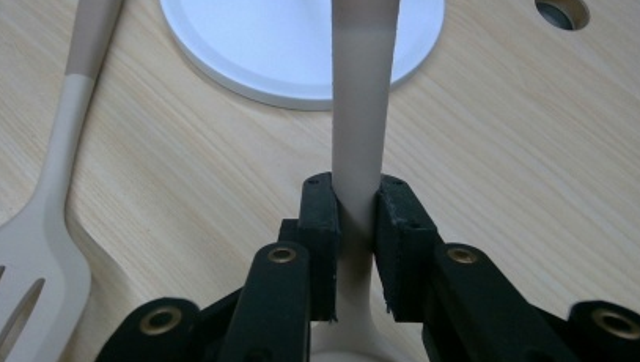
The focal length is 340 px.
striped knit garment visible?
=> No
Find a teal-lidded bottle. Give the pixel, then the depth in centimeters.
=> No teal-lidded bottle in view
So how far away from us is the beige utensil at x=360, y=110 in this picture? In centimeters, please. Digits only.
=> 7.9
Give the depth of pixel x=382, y=321 relative to the camera. In centimeters, please. Digits only.
=> 18.8
